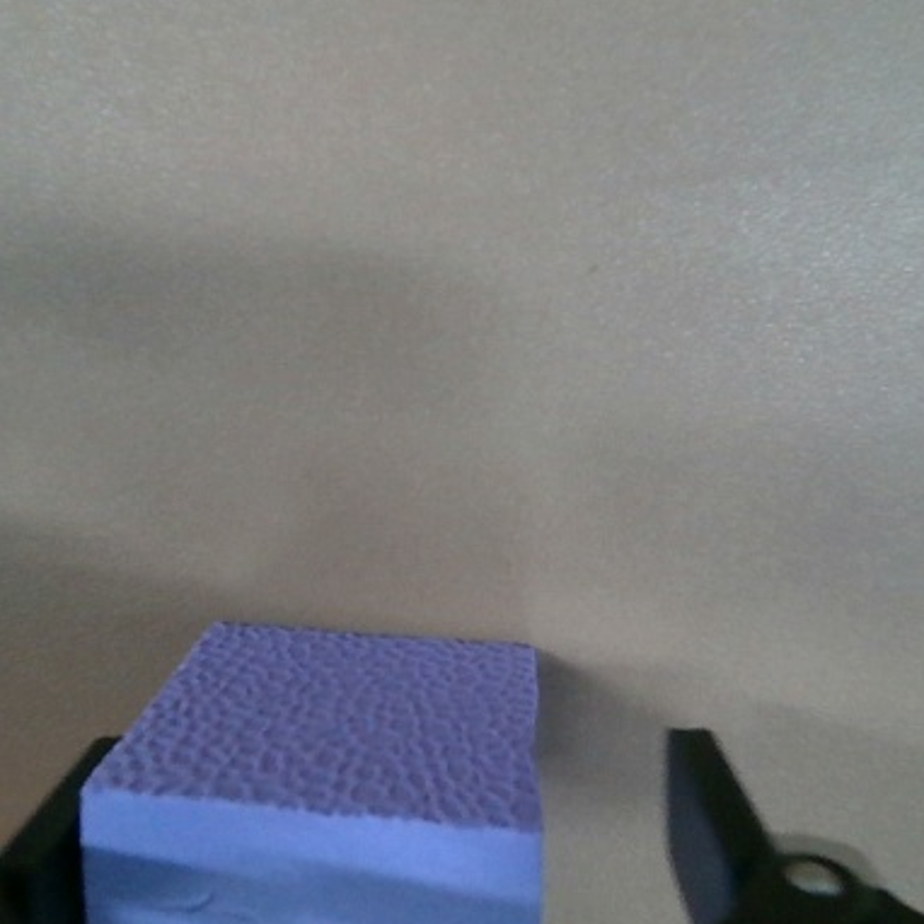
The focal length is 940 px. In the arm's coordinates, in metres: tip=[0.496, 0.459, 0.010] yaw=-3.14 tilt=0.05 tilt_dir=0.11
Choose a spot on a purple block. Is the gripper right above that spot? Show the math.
Purple block: at (313, 813)
Going straight down, the gripper lands at: (405, 753)
Offset right in the image: about -0.006 m
Offset up in the image: about 0.017 m (as if seen from straight overhead; perspective puts the point's pixel below the landing spot)
Image right, in the arm's axes = (cos(yaw), sin(yaw)) = (cos(-3.14), sin(-3.14)) = (-1.000, -0.002)
Image up, in the arm's axes = (-sin(yaw), cos(yaw)) = (0.002, -1.000)
Move = offset right * image right + offset up * image up = -0.006 * (-1.000, -0.002) + 0.017 * (0.002, -1.000) = (0.006, -0.017) m
Goal = tip + move = (0.496, 0.459) + (0.006, -0.017) = (0.502, 0.442) m
Length of the move = sqrt(0.006^2 + (-0.017)^2) = 0.018 m
Lined up (within 0.02 m)? 0.018 < 0.02, so yes
